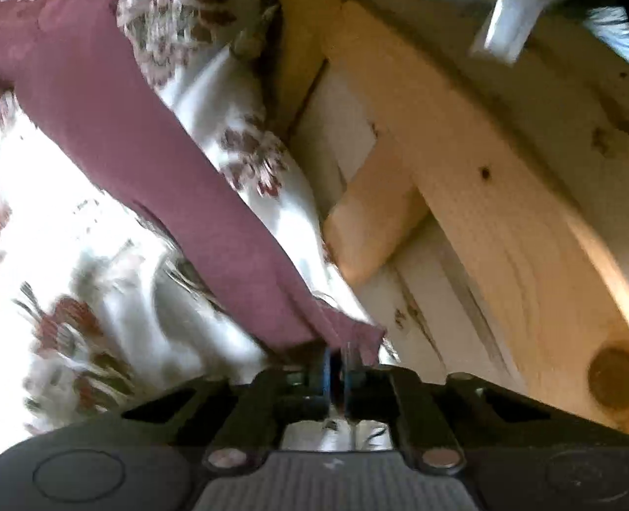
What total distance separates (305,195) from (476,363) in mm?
143

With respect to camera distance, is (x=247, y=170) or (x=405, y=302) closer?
(x=405, y=302)

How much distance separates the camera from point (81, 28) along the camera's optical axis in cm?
22.5

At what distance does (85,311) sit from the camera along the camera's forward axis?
4.79 inches

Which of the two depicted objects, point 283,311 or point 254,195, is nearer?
point 283,311

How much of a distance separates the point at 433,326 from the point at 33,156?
11.10 inches

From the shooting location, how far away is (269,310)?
0.163 m

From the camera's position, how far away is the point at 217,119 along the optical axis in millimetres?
248

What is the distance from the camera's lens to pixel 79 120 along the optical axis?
202 millimetres

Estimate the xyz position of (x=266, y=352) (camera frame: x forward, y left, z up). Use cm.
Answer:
(15.7, 2.2, -4.3)

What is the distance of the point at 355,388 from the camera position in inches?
3.69

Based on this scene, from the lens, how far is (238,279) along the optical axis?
164 millimetres

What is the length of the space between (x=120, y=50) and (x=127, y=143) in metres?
0.105

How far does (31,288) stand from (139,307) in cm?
5.2

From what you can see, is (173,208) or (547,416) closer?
(547,416)

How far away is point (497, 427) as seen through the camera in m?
0.060

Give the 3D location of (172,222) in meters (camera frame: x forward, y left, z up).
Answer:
(0.168, 0.069, 0.016)

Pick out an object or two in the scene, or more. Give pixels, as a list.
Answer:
- cuff (354, 334)
